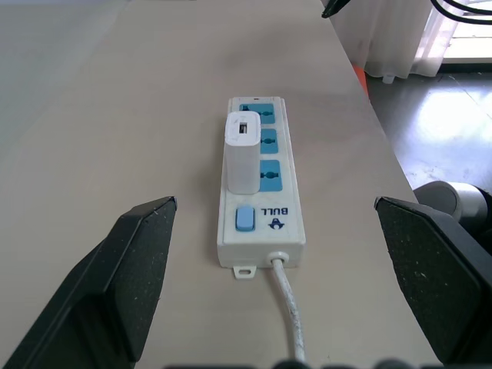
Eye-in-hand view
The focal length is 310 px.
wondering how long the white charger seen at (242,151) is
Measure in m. 0.057
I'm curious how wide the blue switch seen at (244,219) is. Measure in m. 0.013
